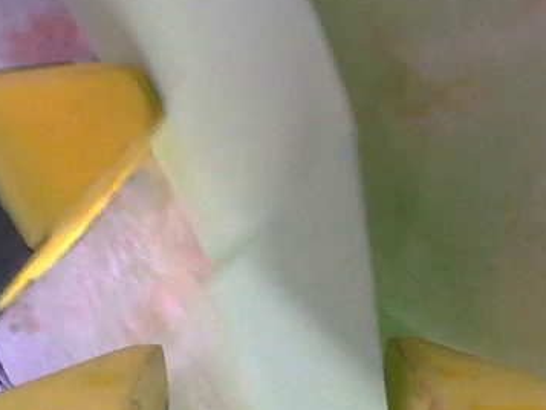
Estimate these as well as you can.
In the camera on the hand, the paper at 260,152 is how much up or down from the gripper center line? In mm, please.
up by 18
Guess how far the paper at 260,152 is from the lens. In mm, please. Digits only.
122
